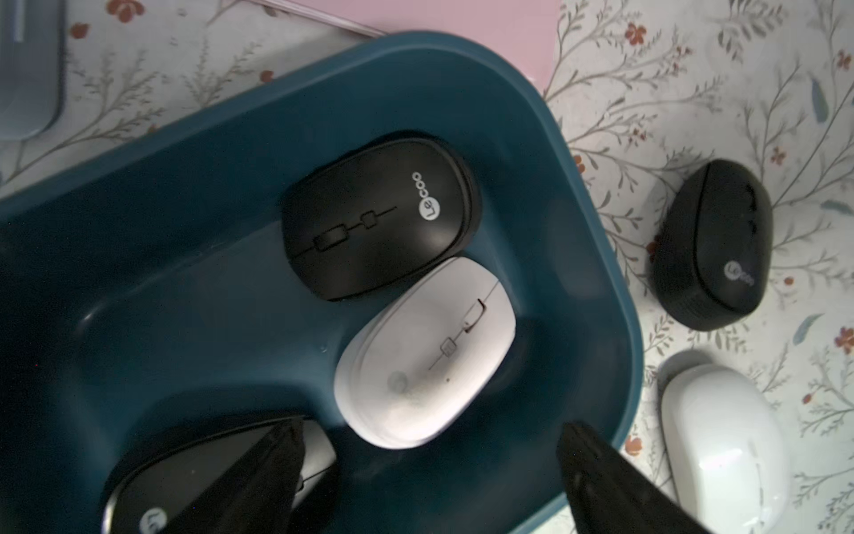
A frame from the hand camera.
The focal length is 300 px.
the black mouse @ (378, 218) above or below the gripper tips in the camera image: above
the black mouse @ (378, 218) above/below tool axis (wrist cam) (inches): 1.8 up
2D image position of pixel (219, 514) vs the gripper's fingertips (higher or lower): lower
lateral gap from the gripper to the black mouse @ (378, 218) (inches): 0.8 left
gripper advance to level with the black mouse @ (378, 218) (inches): 2.6
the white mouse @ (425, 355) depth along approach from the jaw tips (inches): 1.4
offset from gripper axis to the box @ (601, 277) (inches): 2.6 right, 1.3 up
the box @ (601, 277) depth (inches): 4.4
